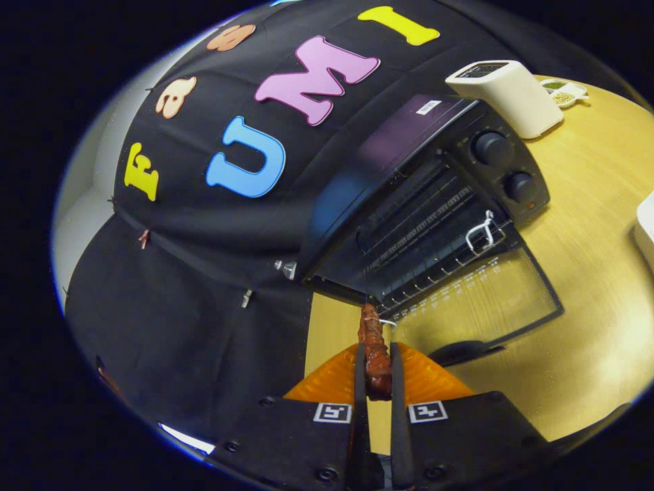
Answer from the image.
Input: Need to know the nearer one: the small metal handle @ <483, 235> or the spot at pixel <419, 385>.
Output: The spot at pixel <419, 385>
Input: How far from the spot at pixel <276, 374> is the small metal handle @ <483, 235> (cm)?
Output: Roughly 98.2 cm
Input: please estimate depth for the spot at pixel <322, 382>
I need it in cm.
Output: Roughly 8.7 cm
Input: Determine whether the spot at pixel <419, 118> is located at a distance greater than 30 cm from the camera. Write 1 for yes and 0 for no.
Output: 0
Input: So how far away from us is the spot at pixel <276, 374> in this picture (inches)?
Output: Roughly 31.9 in
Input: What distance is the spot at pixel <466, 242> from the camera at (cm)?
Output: Roughly 22.9 cm
